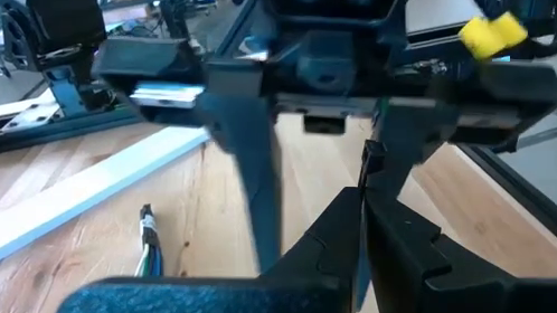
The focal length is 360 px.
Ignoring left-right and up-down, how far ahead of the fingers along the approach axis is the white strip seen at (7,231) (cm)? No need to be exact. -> 14
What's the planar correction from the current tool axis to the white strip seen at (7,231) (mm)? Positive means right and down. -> [-256, 106]
